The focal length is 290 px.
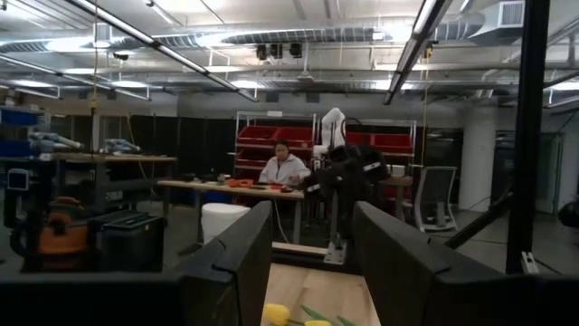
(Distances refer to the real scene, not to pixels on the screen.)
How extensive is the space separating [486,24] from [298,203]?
2.664 meters

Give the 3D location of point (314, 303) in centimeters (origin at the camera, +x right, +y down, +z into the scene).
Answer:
(4.6, 27.4, 57.9)

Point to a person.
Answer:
(285, 167)

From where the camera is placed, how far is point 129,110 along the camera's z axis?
16.825 feet

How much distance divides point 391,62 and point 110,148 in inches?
157.08

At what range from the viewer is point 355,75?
4.660 metres

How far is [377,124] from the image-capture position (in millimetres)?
4382

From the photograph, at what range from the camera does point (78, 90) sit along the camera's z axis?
194.36 inches

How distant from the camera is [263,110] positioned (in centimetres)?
518.3

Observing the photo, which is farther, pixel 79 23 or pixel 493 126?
pixel 493 126

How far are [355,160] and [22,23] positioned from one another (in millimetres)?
5452

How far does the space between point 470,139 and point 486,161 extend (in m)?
0.414

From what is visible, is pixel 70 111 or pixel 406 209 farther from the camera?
pixel 70 111

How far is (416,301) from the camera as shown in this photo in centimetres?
6.5

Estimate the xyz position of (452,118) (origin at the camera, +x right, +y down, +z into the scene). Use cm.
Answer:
(260.7, -76.6, 470.0)

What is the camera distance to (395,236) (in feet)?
0.251

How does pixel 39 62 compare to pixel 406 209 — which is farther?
pixel 39 62

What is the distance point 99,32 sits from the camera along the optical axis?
3.912 m
